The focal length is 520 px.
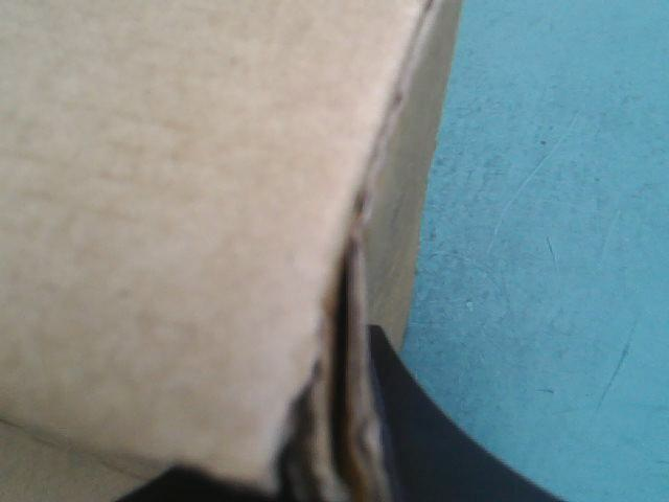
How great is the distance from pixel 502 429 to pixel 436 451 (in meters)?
0.17

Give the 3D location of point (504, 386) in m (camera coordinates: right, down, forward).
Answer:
(0.074, 0.069, 0.225)

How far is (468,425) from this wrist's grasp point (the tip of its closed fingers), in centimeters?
12.6

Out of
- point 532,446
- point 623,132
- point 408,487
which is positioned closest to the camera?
point 408,487

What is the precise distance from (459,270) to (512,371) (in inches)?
1.95

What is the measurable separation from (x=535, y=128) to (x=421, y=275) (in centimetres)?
9.6

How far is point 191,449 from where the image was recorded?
0.231ft

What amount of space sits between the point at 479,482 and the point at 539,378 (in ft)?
0.59

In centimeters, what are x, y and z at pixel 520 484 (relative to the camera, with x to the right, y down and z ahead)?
(2.3, 3.1, 6.4)

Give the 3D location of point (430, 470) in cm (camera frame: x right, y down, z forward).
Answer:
(1.2, 3.1, 6.7)

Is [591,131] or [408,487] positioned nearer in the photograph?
[408,487]

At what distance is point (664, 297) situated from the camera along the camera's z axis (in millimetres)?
229

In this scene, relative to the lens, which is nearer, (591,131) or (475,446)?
(475,446)

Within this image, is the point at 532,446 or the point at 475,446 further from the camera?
the point at 532,446

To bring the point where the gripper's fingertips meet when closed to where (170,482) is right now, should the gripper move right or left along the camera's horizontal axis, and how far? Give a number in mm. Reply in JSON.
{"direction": "left", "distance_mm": 21}

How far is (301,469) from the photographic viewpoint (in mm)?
66

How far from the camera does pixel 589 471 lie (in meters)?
0.21

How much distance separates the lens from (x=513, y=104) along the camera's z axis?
0.27m

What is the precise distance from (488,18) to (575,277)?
0.15 meters

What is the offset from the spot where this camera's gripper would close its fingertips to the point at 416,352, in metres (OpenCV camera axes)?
(0.036, 0.025, 0.111)

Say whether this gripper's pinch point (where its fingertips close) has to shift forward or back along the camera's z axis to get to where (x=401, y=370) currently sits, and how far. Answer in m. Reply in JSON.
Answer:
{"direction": "back", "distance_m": 0.026}

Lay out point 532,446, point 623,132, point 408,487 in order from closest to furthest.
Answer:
1. point 408,487
2. point 532,446
3. point 623,132

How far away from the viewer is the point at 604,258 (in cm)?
23.8

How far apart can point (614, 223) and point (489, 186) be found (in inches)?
2.28

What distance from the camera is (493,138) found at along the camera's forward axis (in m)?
0.26

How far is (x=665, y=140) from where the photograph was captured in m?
0.25

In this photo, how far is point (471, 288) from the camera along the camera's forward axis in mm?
240
